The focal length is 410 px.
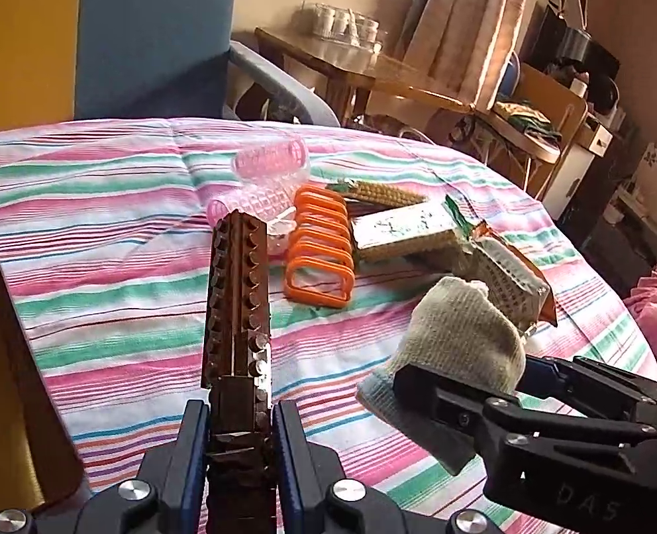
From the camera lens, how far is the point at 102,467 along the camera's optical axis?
147 mm

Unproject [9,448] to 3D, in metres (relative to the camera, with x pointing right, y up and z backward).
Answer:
(-0.143, -0.083, -0.131)

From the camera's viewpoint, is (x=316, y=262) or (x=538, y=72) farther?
(x=538, y=72)

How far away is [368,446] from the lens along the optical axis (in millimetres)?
207

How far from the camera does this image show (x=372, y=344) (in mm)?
270

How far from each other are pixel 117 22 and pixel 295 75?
692mm

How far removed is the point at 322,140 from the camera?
0.52 meters

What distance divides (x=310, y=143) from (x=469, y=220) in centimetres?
21.9

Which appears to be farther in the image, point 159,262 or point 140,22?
point 140,22

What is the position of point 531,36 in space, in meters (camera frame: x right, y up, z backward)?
(1.205, 1.282, -1.814)

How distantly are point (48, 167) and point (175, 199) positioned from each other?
131mm

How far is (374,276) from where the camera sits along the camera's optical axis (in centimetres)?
33.1

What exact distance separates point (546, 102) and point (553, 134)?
27.7cm

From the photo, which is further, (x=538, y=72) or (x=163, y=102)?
(x=538, y=72)

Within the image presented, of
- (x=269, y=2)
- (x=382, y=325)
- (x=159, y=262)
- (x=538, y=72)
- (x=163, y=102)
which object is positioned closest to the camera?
(x=159, y=262)

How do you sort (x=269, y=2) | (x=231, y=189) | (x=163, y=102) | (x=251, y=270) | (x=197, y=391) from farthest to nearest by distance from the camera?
1. (x=269, y=2)
2. (x=163, y=102)
3. (x=231, y=189)
4. (x=197, y=391)
5. (x=251, y=270)

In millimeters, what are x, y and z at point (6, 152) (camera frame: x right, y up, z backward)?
(-305, 124, -296)

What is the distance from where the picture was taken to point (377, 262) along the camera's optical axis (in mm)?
350

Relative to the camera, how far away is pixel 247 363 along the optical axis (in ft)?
0.40

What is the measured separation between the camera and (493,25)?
49.50 inches

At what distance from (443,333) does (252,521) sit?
115 mm

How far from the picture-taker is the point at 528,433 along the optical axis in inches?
4.63
